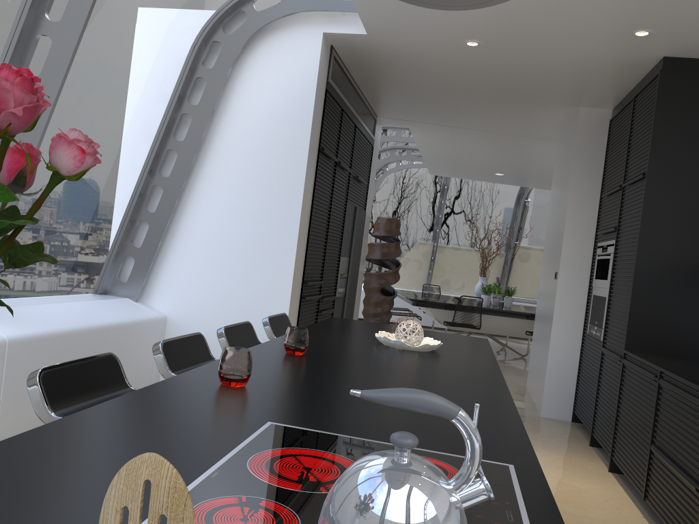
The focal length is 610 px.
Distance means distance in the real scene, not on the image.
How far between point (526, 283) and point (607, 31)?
9264mm

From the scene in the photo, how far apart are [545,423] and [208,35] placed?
431cm

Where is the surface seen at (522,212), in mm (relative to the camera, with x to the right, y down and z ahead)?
(3472, -993, 12147)

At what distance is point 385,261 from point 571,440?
12.4 feet

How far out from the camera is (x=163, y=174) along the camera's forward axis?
187 inches

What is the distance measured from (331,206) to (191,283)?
1.42 metres

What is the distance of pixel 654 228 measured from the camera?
4.16 meters

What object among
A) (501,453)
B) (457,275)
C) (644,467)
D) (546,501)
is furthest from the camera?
(457,275)

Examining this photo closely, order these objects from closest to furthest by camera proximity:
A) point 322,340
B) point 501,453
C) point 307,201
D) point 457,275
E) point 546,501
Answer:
1. point 546,501
2. point 501,453
3. point 322,340
4. point 307,201
5. point 457,275

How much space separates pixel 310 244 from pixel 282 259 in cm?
41

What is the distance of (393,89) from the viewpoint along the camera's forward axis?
5.79 metres

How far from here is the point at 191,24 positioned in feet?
14.4

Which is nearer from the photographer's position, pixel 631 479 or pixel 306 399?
pixel 306 399

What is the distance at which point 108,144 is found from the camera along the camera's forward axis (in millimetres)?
4104

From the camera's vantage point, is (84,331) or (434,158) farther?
(434,158)

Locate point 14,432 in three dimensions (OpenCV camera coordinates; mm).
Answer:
(-1795, 917, 3245)

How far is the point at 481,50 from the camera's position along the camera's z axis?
4.48 m

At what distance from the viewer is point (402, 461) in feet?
2.82

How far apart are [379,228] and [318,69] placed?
139 inches

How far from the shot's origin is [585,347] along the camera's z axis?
5452 mm

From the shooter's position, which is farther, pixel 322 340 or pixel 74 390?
pixel 322 340

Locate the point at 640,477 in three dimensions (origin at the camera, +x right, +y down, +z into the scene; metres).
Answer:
(1.72, 1.27, 3.57)

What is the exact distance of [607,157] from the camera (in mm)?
5512
